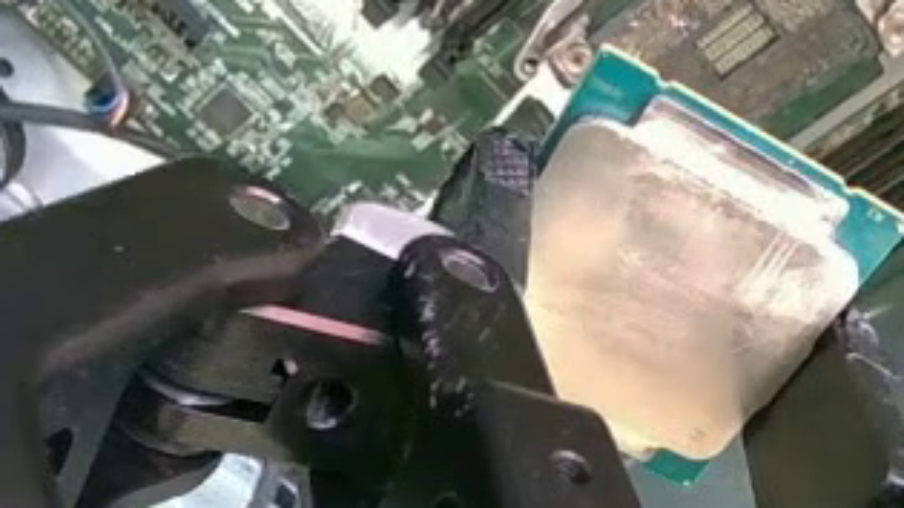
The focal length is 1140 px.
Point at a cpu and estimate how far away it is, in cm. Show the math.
Pixel: (687, 291)
Opposite edges: (533, 194), (804, 357)
Size in the image = √((804 - 533)² + (357 - 194)²) = 316 px
Real size ≈ 4.0 cm
Depth = focal length × real size / size in the image = 1140 × 4.0 / 316 = 14.4 cm
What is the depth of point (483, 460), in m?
0.09
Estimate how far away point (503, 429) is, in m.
0.09
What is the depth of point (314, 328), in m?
0.10
